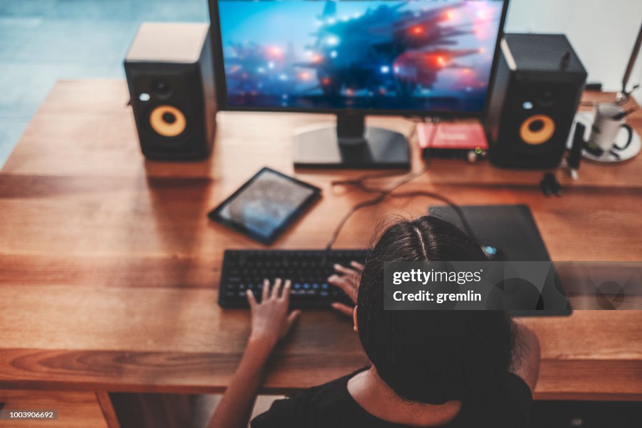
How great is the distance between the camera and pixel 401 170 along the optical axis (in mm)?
1392

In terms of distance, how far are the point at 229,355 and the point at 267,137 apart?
0.65 m

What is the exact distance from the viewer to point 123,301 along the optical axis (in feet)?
3.56

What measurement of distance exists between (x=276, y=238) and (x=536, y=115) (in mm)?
671

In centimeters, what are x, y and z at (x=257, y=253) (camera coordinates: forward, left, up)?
(116, 13, -8)

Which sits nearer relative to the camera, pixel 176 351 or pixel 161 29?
pixel 176 351

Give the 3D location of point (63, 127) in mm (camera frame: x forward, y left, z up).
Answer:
(1479, 672, 225)

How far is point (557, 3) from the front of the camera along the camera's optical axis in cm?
223

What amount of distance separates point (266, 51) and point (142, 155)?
0.42m

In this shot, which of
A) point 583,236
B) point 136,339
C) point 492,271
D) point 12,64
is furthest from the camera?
point 12,64

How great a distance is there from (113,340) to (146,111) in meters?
0.57

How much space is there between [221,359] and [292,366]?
0.13 meters

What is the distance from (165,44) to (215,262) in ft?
1.78

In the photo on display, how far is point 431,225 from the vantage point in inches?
29.4

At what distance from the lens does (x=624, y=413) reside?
131cm

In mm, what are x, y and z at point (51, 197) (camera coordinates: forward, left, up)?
(1297, 617, 37)

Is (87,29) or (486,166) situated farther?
(87,29)

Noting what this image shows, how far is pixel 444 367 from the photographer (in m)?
0.69

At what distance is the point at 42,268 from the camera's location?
1142 millimetres

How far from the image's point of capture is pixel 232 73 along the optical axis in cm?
131

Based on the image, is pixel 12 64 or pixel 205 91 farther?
pixel 12 64

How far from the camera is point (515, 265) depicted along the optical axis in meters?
1.15

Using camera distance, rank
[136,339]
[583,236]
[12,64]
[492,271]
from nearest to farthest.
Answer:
[492,271], [136,339], [583,236], [12,64]
